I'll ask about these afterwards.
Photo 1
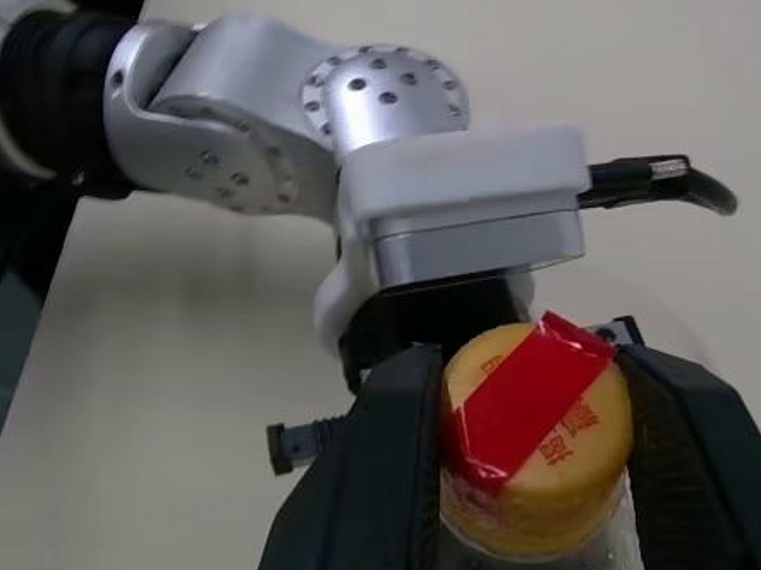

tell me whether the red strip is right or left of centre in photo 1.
right
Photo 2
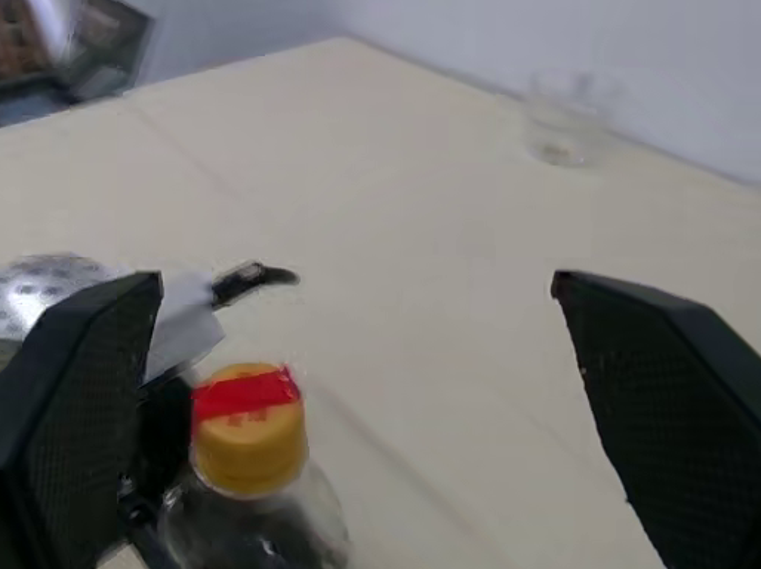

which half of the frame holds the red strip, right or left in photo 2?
left
